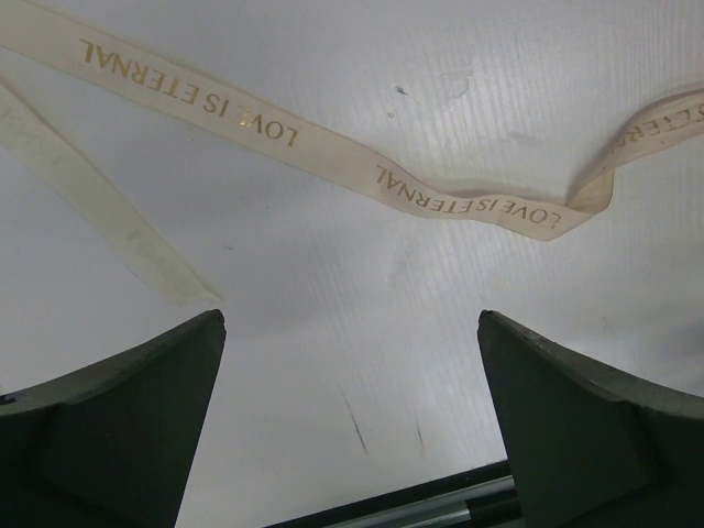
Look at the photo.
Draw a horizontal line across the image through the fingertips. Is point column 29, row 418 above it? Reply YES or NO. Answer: NO
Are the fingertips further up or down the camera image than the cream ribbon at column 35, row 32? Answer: down
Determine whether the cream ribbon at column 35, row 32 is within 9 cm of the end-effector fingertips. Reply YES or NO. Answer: NO
